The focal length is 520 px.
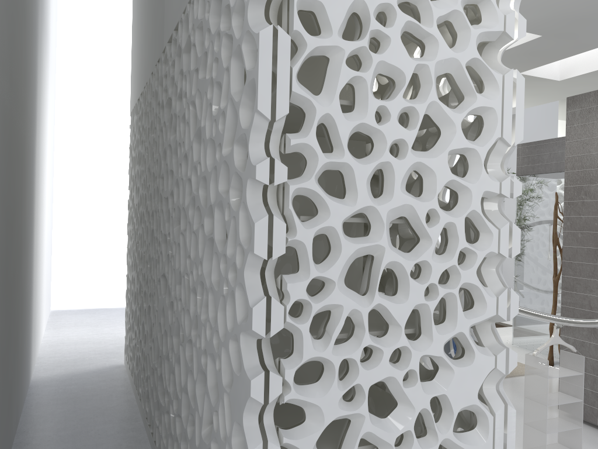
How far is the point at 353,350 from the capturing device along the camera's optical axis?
2.01 meters

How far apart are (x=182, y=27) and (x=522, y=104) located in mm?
2157

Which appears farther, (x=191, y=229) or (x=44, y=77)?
(x=44, y=77)

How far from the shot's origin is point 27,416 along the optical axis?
15.4 feet

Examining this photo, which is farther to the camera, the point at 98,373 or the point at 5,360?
the point at 98,373

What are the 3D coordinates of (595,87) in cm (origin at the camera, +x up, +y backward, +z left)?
(210, -795, -455)

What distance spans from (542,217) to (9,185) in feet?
20.4

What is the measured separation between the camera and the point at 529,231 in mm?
7096

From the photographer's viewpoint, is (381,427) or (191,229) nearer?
(381,427)

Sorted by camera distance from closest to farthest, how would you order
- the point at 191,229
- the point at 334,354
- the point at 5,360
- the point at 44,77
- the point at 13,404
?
the point at 334,354 → the point at 191,229 → the point at 5,360 → the point at 13,404 → the point at 44,77

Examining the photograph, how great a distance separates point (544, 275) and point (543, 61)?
110 inches

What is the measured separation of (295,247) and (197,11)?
66.7 inches

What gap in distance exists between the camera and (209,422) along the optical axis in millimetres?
2514

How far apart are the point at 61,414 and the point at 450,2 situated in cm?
467

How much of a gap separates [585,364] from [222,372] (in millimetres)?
3593

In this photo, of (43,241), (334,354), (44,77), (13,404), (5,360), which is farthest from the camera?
(43,241)

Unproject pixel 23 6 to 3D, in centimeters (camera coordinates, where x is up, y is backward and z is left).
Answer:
(176, -418, 222)

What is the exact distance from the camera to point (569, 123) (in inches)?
182

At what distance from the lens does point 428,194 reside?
2.16 m

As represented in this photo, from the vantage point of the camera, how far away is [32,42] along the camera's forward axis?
507 cm

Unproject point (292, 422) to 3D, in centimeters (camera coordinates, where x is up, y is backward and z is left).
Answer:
(-93, -243, 3)

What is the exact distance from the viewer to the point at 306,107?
1.94 meters

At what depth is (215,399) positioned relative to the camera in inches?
92.8
